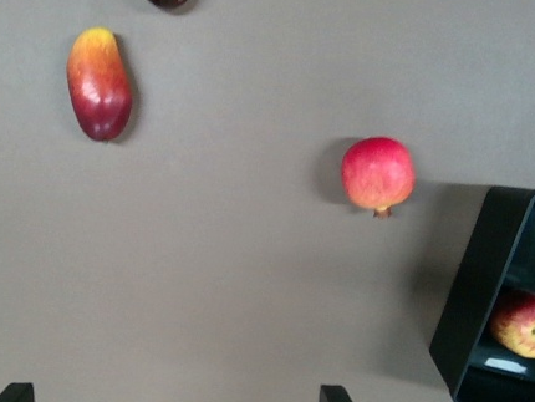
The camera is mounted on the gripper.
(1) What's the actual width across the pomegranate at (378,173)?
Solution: Roughly 3.0 inches.
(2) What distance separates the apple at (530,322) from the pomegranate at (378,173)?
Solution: Roughly 9.2 inches.
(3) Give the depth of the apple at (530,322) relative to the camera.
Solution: Roughly 20.2 inches.
